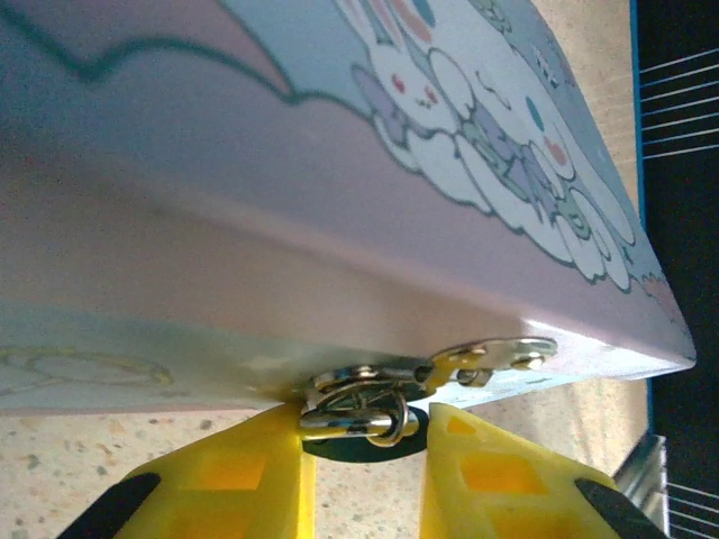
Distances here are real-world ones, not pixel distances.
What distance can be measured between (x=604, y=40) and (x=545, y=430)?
1.274 feet

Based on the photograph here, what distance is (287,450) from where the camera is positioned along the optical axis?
7.1cm

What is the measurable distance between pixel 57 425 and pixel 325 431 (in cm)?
8.5

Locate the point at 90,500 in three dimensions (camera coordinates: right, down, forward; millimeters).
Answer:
(-74, 64, 119)

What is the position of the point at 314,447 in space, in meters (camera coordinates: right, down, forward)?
(-0.009, 0.035, 0.085)

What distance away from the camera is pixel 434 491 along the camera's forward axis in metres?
0.072

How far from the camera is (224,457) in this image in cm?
7.1

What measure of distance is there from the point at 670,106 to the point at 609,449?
1.397ft

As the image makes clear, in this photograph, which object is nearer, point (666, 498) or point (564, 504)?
point (564, 504)

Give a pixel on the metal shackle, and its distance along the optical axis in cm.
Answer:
(356, 414), 7.5 cm

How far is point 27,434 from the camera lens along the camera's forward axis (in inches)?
4.33

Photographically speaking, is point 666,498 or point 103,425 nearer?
point 103,425

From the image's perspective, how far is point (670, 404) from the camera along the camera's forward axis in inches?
22.10

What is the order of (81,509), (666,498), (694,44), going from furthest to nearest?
(666,498), (694,44), (81,509)

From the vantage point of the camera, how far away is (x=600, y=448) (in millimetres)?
409

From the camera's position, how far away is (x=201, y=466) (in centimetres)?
6.8

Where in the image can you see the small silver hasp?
[483,359]

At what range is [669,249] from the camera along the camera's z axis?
554 millimetres
